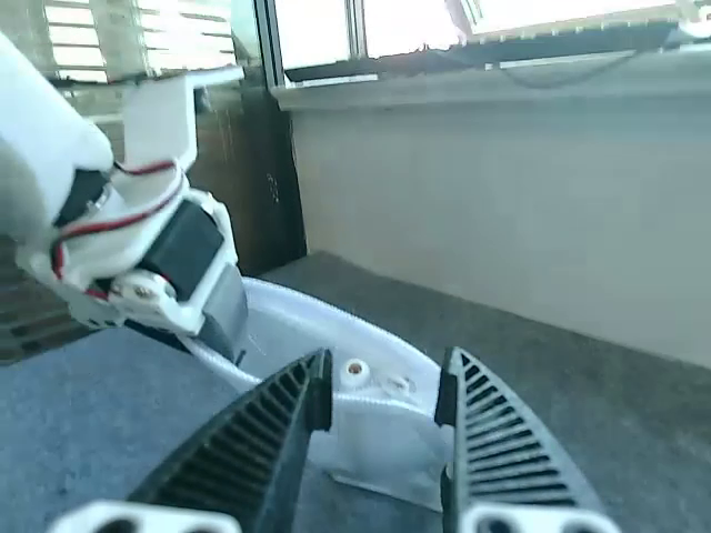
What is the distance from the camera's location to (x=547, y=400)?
423 mm

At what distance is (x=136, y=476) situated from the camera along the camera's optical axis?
38.3 cm

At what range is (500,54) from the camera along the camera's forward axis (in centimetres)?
45.6

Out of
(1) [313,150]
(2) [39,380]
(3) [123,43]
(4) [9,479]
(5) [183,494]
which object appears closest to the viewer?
(5) [183,494]

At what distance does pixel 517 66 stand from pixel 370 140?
249mm

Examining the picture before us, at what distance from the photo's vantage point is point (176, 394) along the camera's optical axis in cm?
48.5

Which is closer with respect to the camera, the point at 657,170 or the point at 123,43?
the point at 657,170

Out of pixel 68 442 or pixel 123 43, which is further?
pixel 123 43

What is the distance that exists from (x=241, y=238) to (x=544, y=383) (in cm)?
51.3

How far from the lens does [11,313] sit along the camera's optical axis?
612 millimetres

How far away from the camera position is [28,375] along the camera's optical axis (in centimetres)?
54.5

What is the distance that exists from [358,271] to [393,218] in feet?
0.381

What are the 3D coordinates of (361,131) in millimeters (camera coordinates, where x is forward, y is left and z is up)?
(663, 9, 180)

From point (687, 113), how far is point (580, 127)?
0.280ft

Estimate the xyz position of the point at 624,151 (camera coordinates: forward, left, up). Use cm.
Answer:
(43.5, -22.2, 10.0)

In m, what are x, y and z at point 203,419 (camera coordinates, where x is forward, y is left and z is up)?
(0.445, 0.146, -0.135)

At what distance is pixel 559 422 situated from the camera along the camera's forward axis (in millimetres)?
395

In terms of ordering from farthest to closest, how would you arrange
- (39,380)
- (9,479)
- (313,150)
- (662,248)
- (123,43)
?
(313,150)
(123,43)
(39,380)
(662,248)
(9,479)

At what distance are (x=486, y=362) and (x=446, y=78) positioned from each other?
11.28 inches

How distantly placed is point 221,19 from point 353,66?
246 mm

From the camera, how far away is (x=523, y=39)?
44.1 centimetres

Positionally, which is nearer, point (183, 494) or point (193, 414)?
point (183, 494)

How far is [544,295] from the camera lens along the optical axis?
544mm
